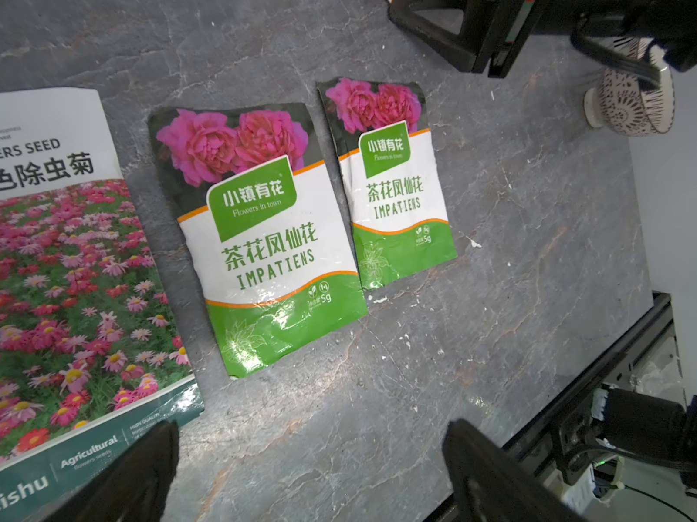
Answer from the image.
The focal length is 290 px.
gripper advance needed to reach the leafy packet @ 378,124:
0.19 metres.
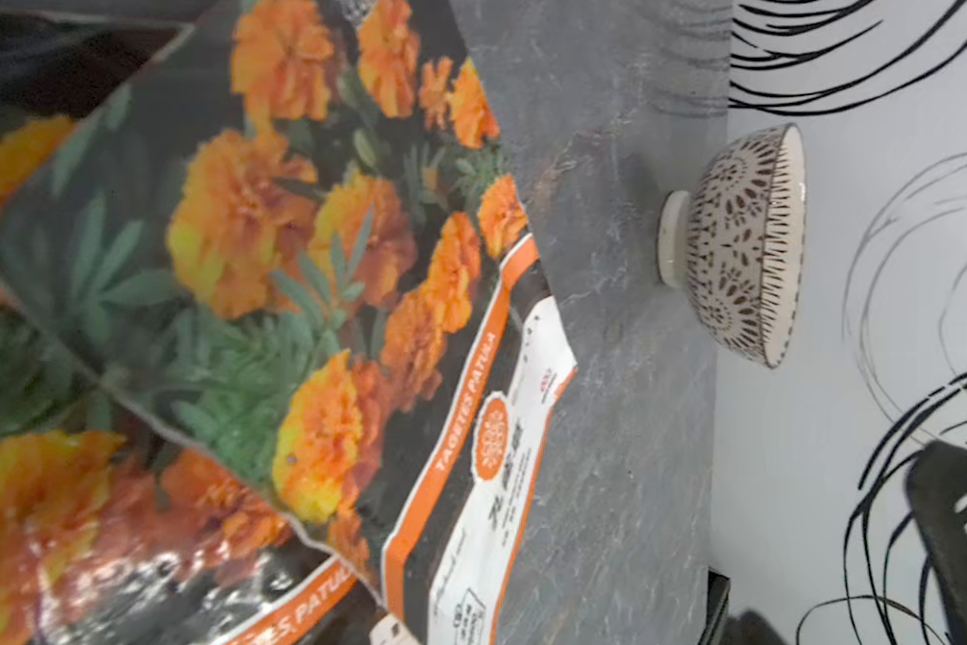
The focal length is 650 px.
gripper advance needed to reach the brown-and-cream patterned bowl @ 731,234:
0.20 metres.
